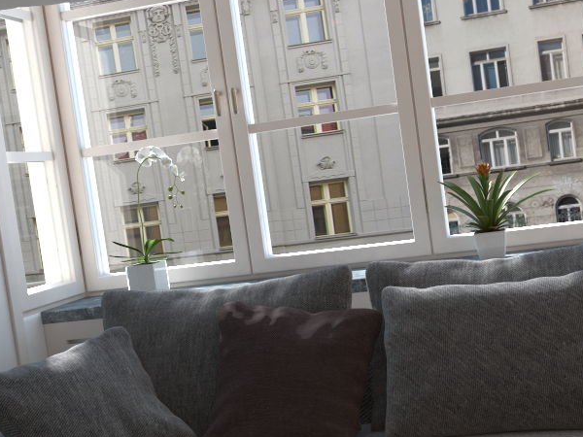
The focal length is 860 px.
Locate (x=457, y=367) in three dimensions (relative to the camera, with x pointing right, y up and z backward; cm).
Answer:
(43, -39, -222)

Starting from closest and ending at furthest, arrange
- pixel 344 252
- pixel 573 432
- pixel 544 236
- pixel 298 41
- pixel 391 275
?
pixel 573 432
pixel 391 275
pixel 544 236
pixel 344 252
pixel 298 41

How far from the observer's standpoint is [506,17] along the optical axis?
55.9 m

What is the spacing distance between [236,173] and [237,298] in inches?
28.7

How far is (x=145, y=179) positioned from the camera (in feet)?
212

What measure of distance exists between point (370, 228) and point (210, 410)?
57.5 m

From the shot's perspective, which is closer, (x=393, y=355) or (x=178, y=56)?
(x=393, y=355)

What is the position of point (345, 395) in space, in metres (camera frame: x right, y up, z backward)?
(0.15, -0.48, -2.31)

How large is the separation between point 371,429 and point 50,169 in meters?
19.7

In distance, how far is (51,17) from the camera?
3400 mm

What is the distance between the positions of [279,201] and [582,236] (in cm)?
5911

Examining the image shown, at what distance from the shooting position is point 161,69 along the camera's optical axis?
63.6 m

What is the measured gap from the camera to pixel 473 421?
2175mm

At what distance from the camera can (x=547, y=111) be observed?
181ft

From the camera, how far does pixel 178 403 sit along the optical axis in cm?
255

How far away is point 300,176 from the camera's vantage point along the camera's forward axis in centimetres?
6142

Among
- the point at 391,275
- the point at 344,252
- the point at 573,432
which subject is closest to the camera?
the point at 573,432

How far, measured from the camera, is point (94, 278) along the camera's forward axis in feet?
11.3

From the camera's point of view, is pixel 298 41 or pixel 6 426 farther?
pixel 298 41

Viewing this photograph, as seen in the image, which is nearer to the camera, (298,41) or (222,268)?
(222,268)

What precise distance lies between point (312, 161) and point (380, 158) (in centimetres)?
498

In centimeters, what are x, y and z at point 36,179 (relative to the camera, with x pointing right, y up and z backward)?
(-1080, 167, -3763)

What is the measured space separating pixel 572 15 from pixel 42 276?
4007cm
